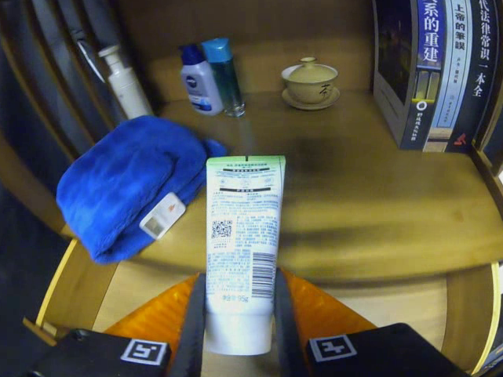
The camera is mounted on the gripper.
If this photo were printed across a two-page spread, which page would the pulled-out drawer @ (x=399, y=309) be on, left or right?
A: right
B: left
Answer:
A
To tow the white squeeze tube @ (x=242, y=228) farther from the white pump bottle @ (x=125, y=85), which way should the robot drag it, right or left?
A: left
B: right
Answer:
B
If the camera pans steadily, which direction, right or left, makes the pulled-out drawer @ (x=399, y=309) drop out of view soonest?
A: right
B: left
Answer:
B
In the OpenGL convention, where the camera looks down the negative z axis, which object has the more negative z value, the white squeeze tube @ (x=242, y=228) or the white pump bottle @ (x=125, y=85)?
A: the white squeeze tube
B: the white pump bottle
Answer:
B
